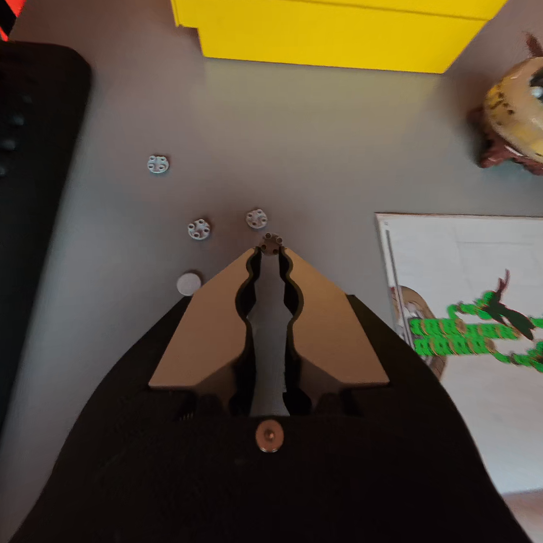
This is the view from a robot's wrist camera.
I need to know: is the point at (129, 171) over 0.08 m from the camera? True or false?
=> True
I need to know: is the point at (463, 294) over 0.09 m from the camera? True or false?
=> True
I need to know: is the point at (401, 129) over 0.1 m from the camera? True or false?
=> True
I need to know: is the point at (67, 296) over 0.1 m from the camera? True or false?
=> True
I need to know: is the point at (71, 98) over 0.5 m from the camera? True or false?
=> False
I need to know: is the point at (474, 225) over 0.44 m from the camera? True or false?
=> False
